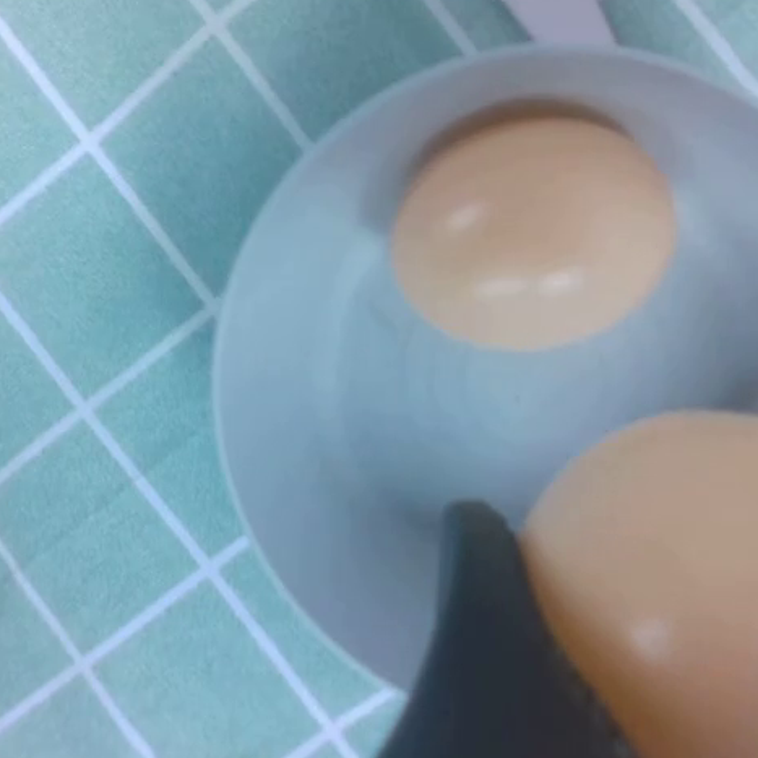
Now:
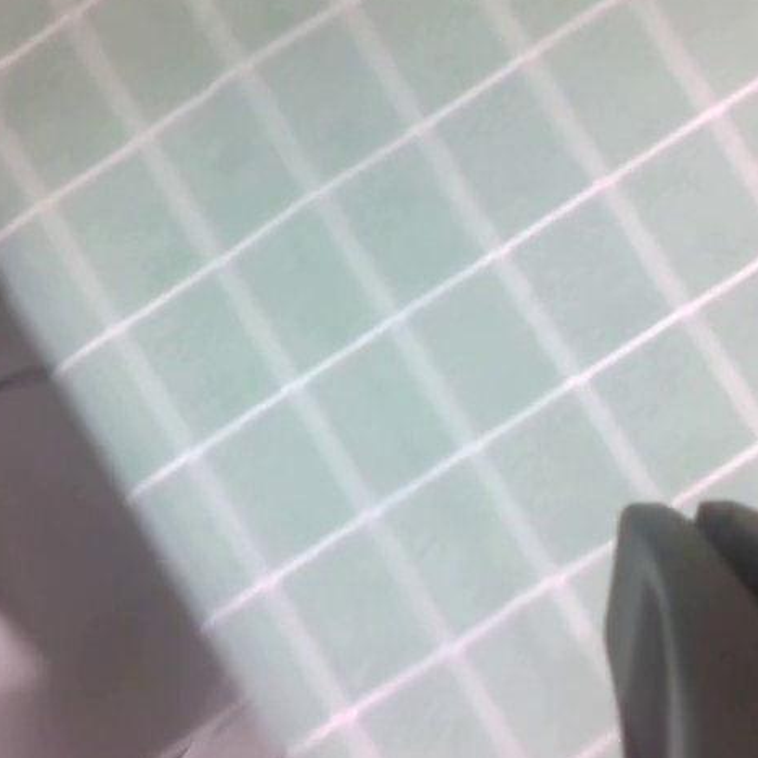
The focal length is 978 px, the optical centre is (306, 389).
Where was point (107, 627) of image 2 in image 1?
out of view
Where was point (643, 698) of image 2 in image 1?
on the gripper
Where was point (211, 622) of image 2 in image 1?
out of view
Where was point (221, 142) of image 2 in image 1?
out of view
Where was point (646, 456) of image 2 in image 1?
out of view
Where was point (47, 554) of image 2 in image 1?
out of view
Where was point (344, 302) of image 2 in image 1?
out of view
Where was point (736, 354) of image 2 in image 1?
out of view
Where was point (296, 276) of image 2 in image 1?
out of view
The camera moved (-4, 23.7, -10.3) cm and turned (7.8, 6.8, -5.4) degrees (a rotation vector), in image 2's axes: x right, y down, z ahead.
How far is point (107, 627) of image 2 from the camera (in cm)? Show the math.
Same point in image 1: out of view, so can't triangulate
Estimated depth ≈ 44.6 cm
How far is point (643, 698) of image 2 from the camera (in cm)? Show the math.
Same point in image 1: it moves with the camera, so can't triangulate
Estimated depth ≈ 10.4 cm
